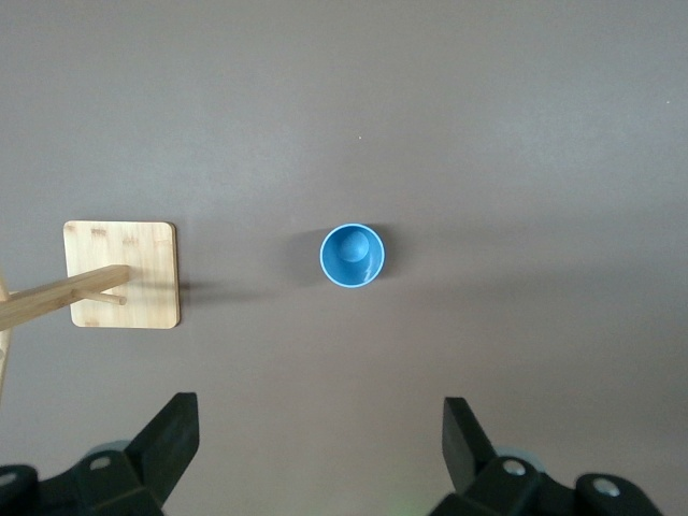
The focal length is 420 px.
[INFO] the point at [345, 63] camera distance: 57cm
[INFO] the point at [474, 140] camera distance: 59cm
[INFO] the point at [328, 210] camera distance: 61cm
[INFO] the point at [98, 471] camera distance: 10cm
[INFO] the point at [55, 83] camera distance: 58cm
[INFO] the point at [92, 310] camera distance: 62cm
